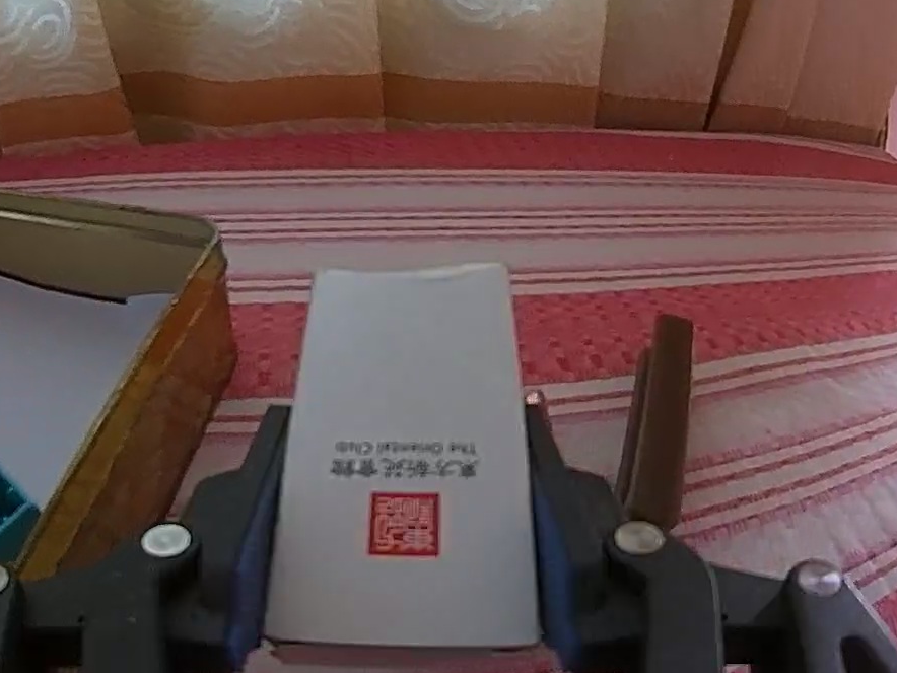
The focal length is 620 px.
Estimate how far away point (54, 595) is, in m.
0.068
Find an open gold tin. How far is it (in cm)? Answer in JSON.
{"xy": [177, 323], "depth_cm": 16.5}
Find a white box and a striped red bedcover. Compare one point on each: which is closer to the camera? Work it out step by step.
White box: at (405, 465), depth ≈ 9.6 cm
Striped red bedcover: at (725, 221), depth ≈ 33.1 cm
Depths: 9.6 < 33.1
Answer: white box
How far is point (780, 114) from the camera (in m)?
0.444
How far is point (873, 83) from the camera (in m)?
0.439
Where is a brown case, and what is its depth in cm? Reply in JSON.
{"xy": [659, 414], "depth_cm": 17.0}
